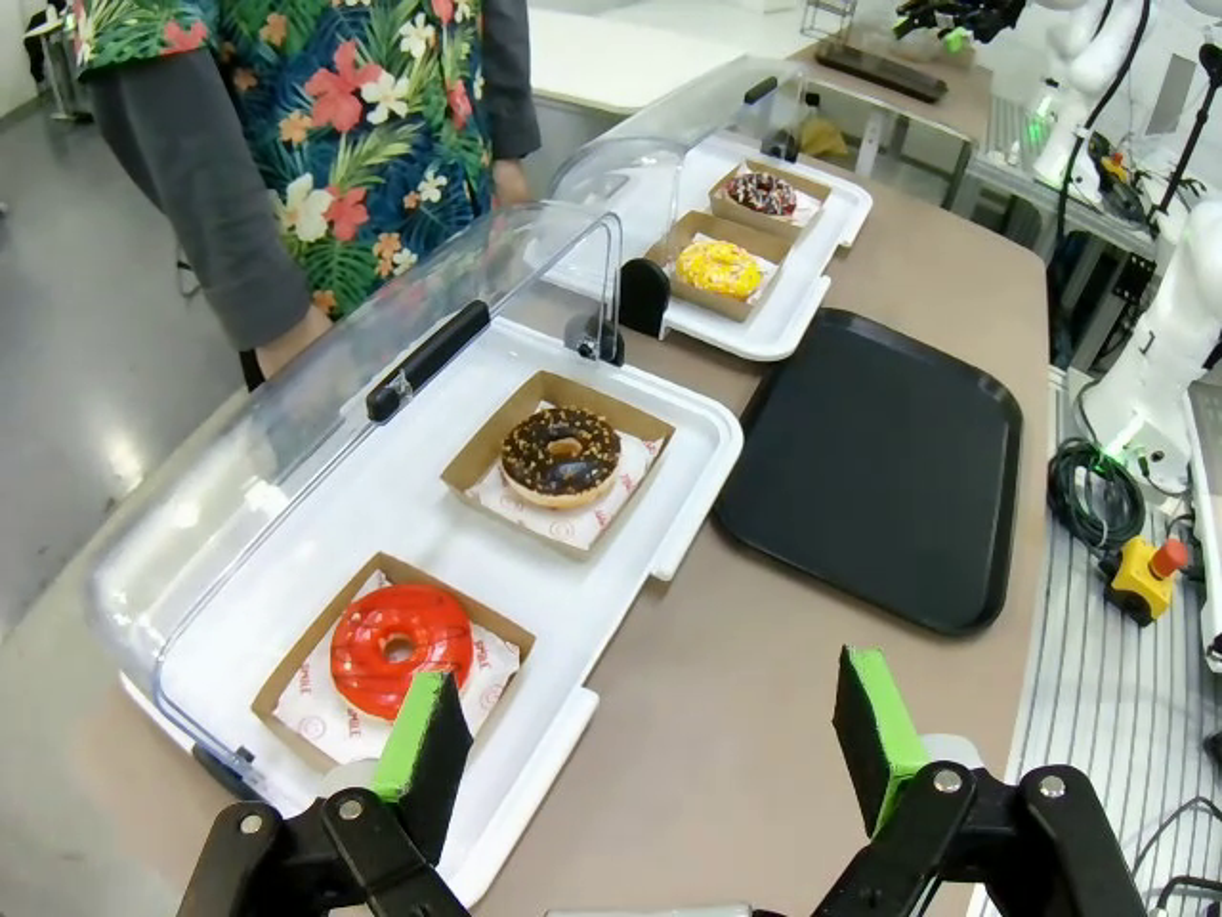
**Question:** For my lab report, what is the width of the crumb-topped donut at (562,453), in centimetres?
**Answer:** 9.1

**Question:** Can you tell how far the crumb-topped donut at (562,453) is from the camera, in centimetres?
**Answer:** 53.4

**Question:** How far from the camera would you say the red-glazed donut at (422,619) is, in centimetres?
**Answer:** 42.1

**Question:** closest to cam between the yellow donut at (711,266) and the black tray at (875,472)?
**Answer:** black tray

